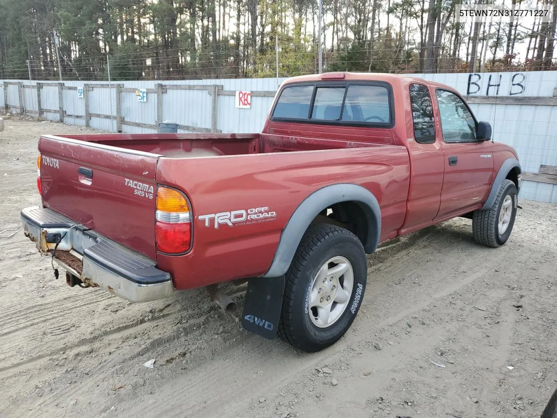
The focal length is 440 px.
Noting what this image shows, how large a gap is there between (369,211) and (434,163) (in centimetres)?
107

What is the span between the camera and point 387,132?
12.5 ft

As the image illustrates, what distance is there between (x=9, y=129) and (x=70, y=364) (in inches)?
766

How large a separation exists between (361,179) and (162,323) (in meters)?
1.91

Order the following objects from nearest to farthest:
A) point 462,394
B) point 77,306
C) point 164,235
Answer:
point 164,235, point 462,394, point 77,306

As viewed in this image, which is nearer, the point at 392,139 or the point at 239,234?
the point at 239,234

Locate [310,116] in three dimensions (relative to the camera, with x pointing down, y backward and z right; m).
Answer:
(-0.93, -4.41, 0.33)

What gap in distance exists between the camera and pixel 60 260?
2.82 m

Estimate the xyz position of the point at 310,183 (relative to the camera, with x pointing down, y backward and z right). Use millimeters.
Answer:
(-160, -2787, 205)

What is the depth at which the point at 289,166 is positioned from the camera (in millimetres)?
2660

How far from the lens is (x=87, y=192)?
9.30 ft

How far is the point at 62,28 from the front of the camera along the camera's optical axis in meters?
38.9

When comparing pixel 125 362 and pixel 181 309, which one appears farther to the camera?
pixel 181 309

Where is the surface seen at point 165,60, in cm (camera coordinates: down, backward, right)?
(-1181, -3469, -903)

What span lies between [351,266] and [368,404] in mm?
943

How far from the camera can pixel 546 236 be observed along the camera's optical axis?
6.06 metres

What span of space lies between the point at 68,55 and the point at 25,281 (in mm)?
45965

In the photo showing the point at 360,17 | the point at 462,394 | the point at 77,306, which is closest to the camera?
the point at 462,394

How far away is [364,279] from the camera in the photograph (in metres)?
3.30

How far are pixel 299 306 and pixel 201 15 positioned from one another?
34.3m

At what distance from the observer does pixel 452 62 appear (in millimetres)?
20766

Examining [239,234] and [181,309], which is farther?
[181,309]

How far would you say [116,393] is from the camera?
2652 millimetres
